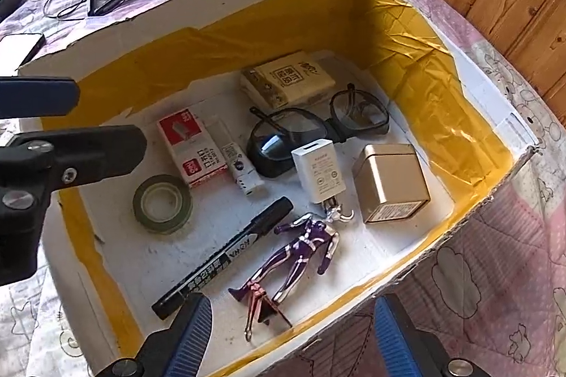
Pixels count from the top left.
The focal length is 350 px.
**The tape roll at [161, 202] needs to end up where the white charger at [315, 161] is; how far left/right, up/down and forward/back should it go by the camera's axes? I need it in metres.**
right by 0.123 m, up by 0.030 m, back by 0.007 m

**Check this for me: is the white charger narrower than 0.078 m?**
yes

